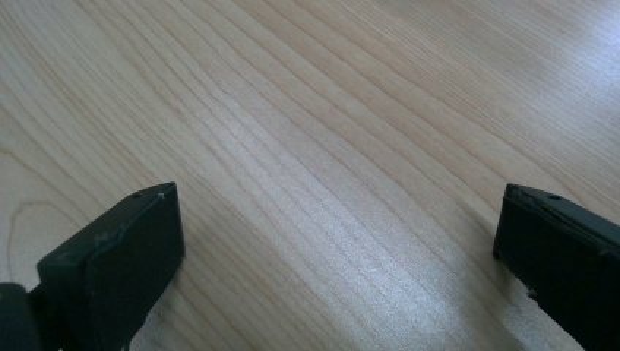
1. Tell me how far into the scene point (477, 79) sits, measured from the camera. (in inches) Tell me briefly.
Somewhere near 5.0in.
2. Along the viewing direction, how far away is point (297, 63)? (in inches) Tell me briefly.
Roughly 5.1in from the viewpoint.
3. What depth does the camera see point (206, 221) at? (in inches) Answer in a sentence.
The depth is 4.0in.
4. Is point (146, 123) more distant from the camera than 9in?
No
